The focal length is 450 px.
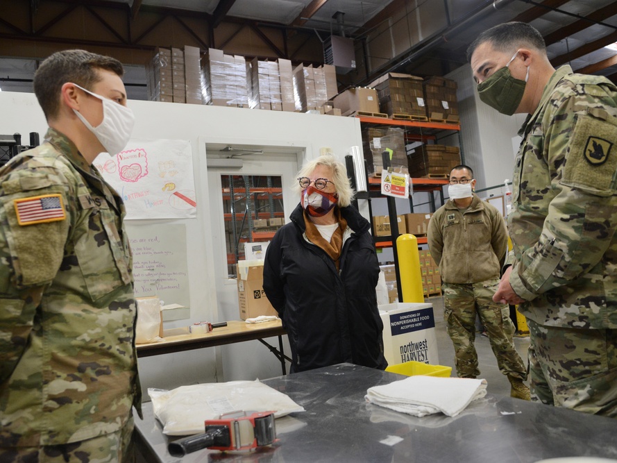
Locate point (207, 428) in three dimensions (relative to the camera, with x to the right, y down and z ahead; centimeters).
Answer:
(-23, 44, 101)

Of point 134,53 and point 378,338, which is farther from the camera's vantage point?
point 134,53

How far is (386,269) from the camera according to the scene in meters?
6.37

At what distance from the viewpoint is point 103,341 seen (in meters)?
1.07

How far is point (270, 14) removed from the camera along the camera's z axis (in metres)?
7.92

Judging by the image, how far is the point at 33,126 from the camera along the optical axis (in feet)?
11.4

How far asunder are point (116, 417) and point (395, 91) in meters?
7.16

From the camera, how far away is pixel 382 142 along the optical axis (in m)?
7.18

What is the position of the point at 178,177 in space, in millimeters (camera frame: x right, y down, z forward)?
(-1125, -466, 3890)

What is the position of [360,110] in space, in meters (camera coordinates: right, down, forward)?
(0.74, -1.73, 6.49)

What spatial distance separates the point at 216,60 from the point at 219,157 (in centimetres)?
110

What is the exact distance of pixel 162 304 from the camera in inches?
142

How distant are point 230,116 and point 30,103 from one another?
1.61 meters

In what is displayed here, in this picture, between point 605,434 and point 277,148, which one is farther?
point 277,148

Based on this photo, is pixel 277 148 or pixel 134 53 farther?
pixel 134 53

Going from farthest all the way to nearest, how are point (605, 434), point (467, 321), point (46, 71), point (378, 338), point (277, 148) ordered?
point (277, 148), point (467, 321), point (378, 338), point (46, 71), point (605, 434)

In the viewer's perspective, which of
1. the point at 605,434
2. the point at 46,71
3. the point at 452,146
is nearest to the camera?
the point at 605,434

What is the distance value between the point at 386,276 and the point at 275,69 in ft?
10.2

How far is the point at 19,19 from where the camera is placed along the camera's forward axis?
6.63 metres

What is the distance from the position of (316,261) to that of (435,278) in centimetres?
647

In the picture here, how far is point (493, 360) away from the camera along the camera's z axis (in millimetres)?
4686

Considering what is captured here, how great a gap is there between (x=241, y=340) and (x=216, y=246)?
139 cm

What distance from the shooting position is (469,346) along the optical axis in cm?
365
